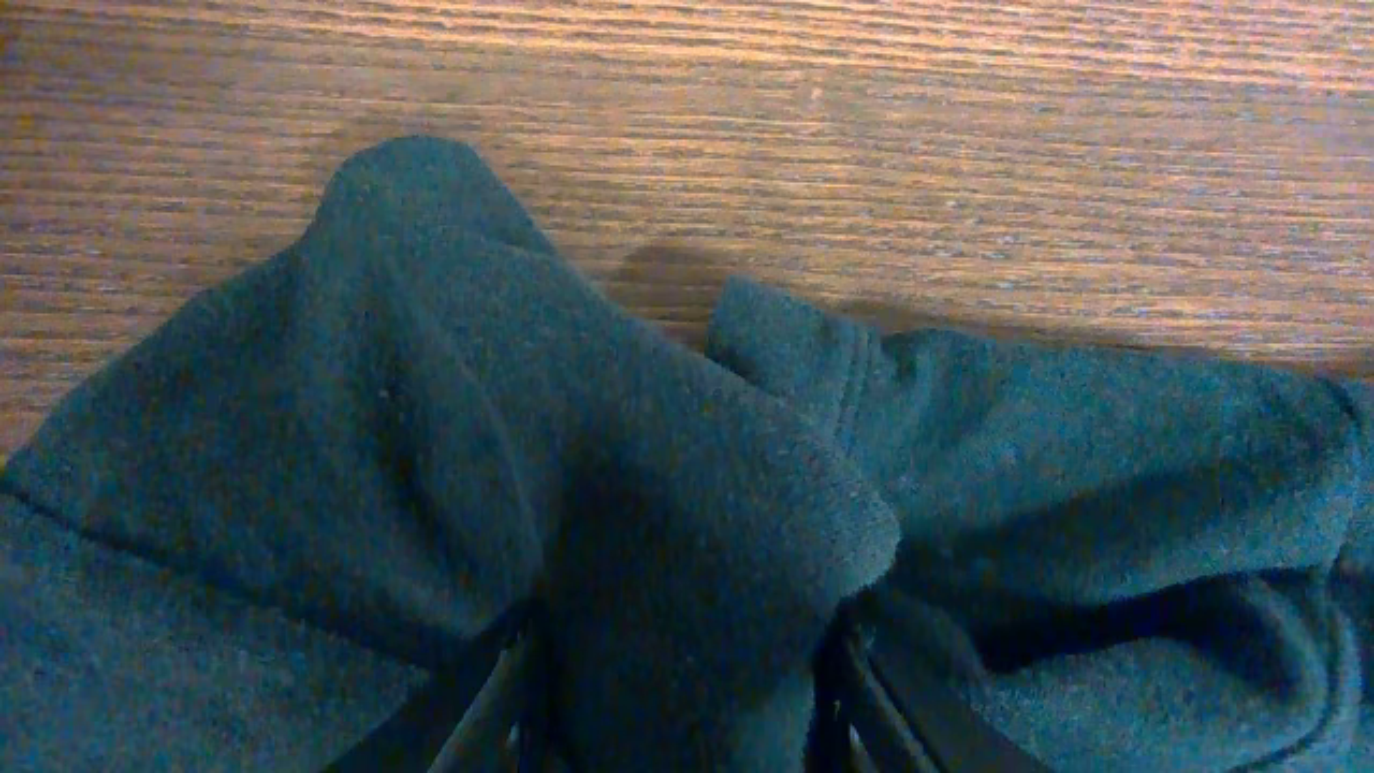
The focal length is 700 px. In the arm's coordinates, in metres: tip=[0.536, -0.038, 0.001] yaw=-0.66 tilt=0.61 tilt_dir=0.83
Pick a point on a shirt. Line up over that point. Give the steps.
Shirt: at (642, 494)
Going straight down, the gripper lands at: (684, 635)
Offset right in the picture ≈ -0.006 m
Offset up in the picture ≈ 0.019 m
Picture right, in the arm's axes = (cos(yaw), sin(yaw)) = (cos(-0.66), sin(-0.66)) = (0.790, -0.613)
Picture up, in the arm's axes = (-sin(yaw), cos(yaw)) = (0.613, 0.790)
Move = offset right × picture right + offset up × picture up = -0.006 × (0.790, -0.613) + 0.019 × (0.613, 0.790) = (0.007, 0.019) m
Goal = tip + move = (0.536, -0.038) + (0.007, 0.019) = (0.543, -0.019) m
Distance to move = √(0.007² + 0.019²) = 0.02025 m
Lined up before moving (within 0.02 m)? 0.02025 ≥ 0.02, so no
